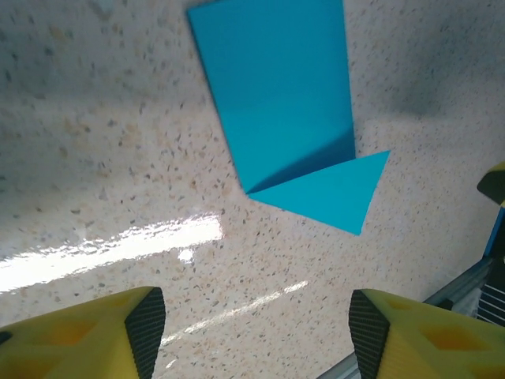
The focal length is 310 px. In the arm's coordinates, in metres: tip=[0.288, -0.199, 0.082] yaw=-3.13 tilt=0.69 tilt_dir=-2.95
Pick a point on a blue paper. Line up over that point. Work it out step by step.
Blue paper: pixel (274, 54)
Going straight down, the gripper lands at: (163, 220)
Error right in the picture: about 0.065 m
Error up in the picture: about 0.074 m
Picture right, in the arm's axes = (cos(yaw), sin(yaw)) = (cos(-3.13), sin(-3.13)) = (-1.000, -0.012)
Picture up, in the arm's axes = (-sin(yaw), cos(yaw)) = (0.012, -1.000)
Move = error right * picture right + error up * picture up = 0.065 * (-1.000, -0.012) + 0.074 * (0.012, -1.000) = (-0.064, -0.075) m
Goal = tip + move = (0.288, -0.199) + (-0.064, -0.075) = (0.224, -0.274) m
Length of the move = sqrt((-0.064)^2 + (-0.075)^2) = 0.099 m
Lined up already (within 0.02 m)? 0.099 >= 0.02, so no
